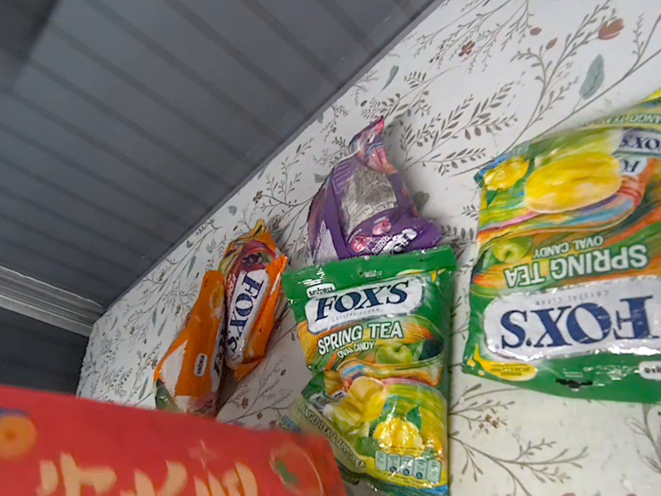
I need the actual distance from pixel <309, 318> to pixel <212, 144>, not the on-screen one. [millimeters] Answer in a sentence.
distance from pixel <309, 318> to pixel <212, 144> is roughly 392 mm
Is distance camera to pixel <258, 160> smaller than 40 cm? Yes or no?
No.
